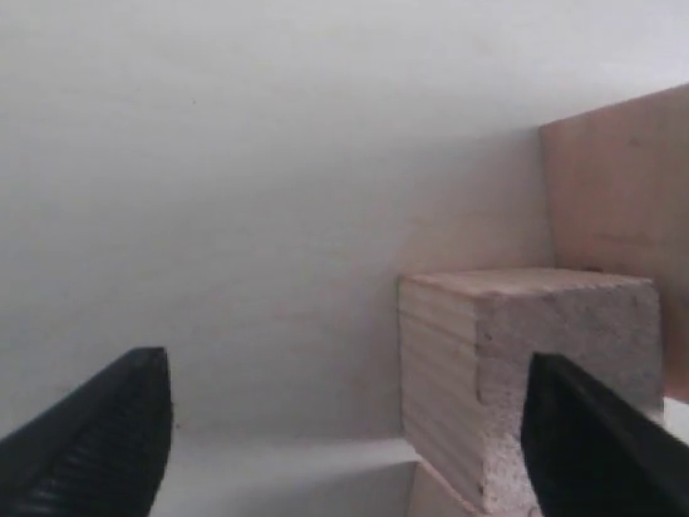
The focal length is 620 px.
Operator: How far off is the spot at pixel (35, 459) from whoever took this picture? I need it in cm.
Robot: About 7.8 centimetres.
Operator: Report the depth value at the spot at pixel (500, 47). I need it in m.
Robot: About 0.202 metres.
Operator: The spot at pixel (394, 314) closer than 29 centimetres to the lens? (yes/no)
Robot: Yes.
